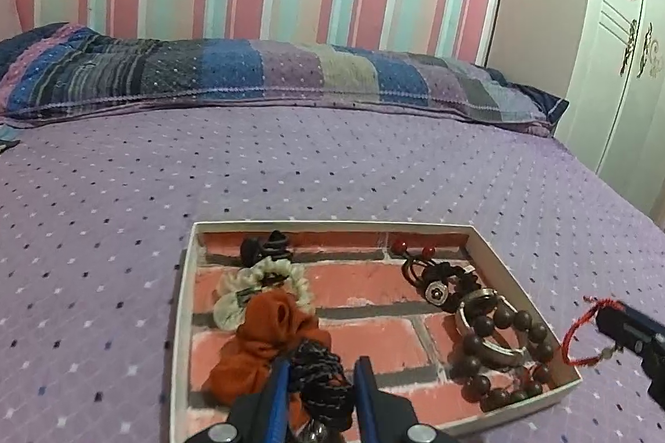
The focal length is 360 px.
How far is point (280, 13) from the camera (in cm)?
120.5
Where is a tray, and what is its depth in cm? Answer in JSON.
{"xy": [372, 314], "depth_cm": 32.8}
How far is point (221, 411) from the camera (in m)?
0.235
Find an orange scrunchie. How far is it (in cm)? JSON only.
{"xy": [272, 327], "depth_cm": 24.3}
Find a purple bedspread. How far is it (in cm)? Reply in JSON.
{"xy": [14, 338], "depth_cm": 23.8}
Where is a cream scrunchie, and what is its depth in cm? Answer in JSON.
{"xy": [243, 283], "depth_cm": 30.1}
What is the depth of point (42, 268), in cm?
31.3
